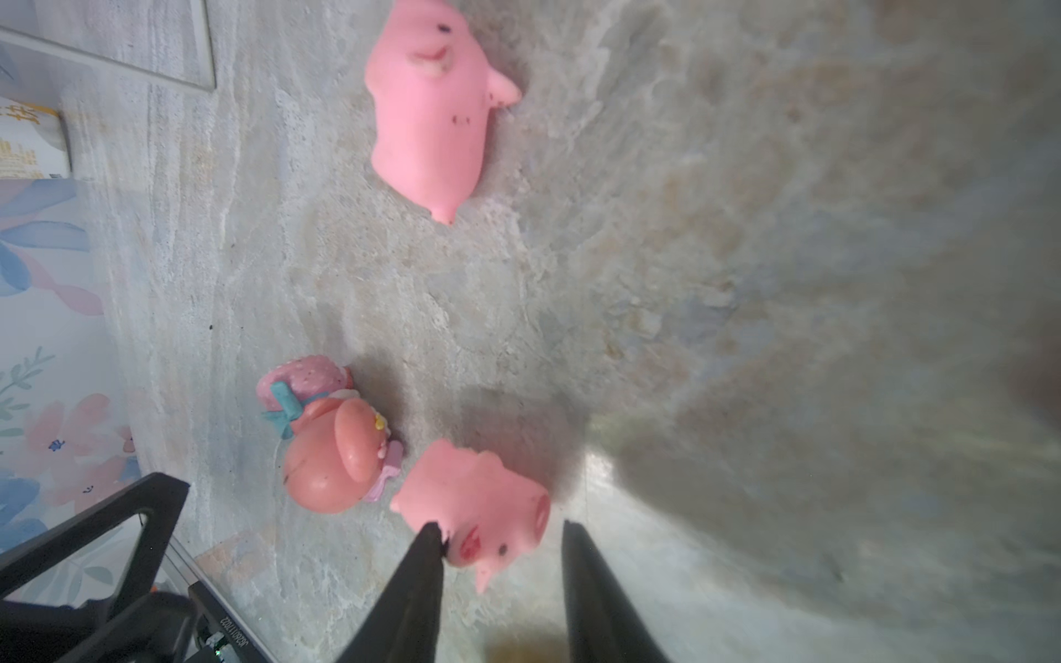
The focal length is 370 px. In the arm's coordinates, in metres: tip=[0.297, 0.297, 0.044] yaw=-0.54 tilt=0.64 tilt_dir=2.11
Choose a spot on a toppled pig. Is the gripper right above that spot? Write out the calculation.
Toppled pig: pixel (476, 504)
Spot straight below the gripper: (530, 520)
Gap right in the picture ~ -0.013 m
Gap up in the picture ~ 0.004 m
Picture right, in the arm's axes = (cos(yaw), sin(yaw)) = (cos(-0.54), sin(-0.54)) = (0.858, -0.514)
Picture up, in the arm's axes = (-sin(yaw), cos(yaw)) = (0.514, 0.858)
Move = gap right * picture right + gap up * picture up = -0.013 * (0.858, -0.514) + 0.004 * (0.514, 0.858) = (-0.009, 0.010) m
New position = tip + move = (0.297, 0.297) + (-0.009, 0.010) = (0.288, 0.307) m
Length of the move = sqrt((-0.009)**2 + 0.010**2) = 0.013 m
Lined up (within 0.02 m)? 0.013 < 0.02, so yes
